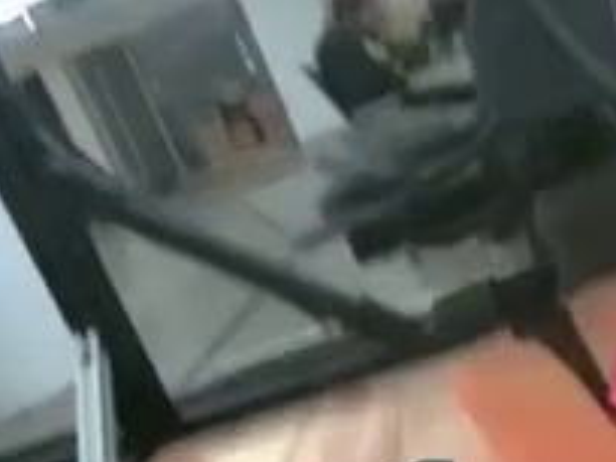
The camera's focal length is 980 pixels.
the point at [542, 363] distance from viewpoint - 50.1 cm.
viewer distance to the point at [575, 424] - 47.5 cm.
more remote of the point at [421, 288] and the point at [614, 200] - The point at [421, 288].
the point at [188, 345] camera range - 88.6 cm.
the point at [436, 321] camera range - 77.0 cm.
